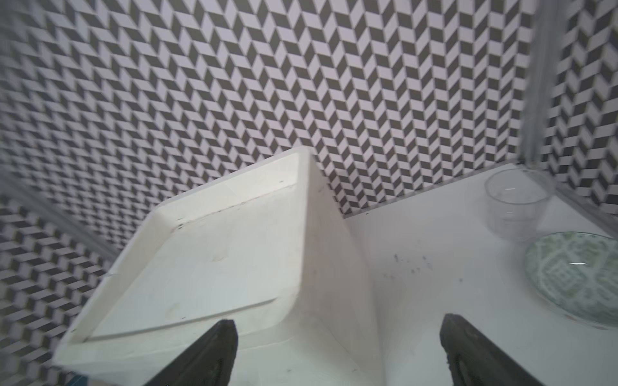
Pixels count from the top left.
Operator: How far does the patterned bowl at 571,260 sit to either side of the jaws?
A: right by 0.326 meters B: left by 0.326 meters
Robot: A: right by 0.326 meters
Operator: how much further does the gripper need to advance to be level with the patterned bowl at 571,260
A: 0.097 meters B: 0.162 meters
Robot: B: 0.162 meters
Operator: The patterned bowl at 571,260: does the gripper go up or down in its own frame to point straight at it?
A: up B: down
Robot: B: down
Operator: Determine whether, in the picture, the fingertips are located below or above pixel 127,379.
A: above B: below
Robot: A: above
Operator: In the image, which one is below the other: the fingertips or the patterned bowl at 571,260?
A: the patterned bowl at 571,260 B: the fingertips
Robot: B: the fingertips
